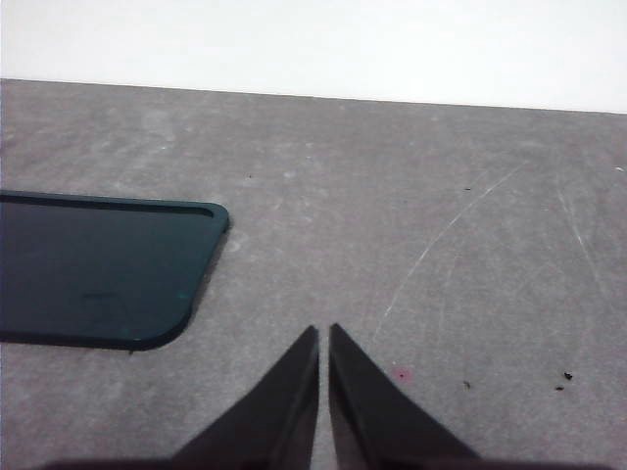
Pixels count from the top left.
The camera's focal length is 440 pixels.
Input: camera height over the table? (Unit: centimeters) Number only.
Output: 20.9
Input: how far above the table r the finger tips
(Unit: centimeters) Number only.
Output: 11.6
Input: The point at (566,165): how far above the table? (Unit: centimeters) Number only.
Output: 0.0
